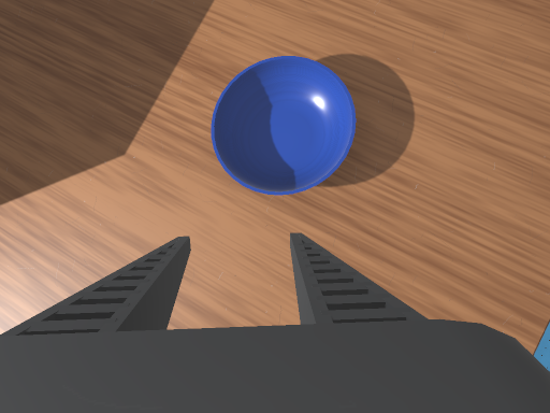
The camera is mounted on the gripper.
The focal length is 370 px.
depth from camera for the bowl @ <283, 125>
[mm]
376
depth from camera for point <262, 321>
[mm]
350
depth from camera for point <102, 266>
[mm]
388
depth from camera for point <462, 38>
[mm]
363
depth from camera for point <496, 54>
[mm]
354
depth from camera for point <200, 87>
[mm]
404
